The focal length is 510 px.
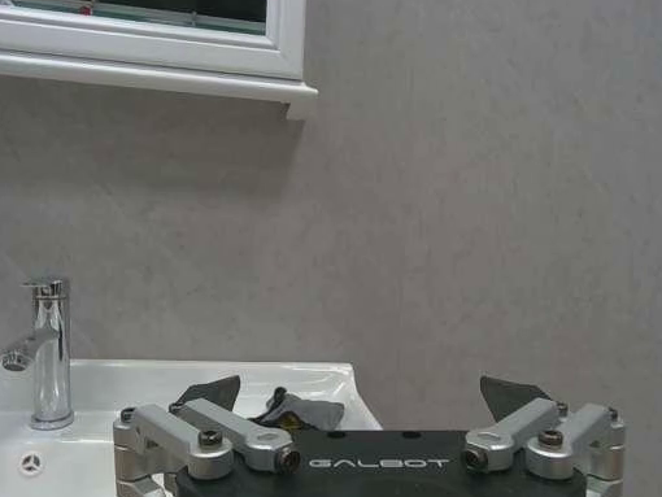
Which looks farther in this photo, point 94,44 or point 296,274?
point 296,274

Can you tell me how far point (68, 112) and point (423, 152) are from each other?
510 mm

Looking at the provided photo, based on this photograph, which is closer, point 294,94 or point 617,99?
point 294,94

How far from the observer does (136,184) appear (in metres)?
0.71

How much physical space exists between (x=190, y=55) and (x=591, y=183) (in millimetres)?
645

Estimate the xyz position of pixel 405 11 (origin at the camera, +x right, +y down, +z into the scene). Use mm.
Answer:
(113, -359, 775)

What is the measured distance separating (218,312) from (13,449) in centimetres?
29.6

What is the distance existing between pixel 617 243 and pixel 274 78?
24.25 inches

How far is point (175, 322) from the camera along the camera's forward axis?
0.72 metres

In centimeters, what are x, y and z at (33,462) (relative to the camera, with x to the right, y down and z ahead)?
(-34.8, 25.0, 57.6)

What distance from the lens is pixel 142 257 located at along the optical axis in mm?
716

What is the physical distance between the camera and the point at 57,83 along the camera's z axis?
2.276 ft

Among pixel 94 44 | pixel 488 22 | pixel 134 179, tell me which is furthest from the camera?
pixel 488 22

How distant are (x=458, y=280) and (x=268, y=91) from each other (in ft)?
1.34

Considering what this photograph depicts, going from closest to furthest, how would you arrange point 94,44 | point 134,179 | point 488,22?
point 94,44
point 134,179
point 488,22

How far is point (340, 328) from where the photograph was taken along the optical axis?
770mm

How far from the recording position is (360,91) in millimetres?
765

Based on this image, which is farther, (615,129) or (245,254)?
(615,129)

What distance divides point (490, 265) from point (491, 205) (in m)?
0.10

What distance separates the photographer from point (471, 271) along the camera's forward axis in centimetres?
80.0

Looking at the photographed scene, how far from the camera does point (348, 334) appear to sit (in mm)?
772

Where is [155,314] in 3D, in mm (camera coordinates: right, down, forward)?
(-252, 95, 720)

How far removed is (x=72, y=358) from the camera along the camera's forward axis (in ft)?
2.31
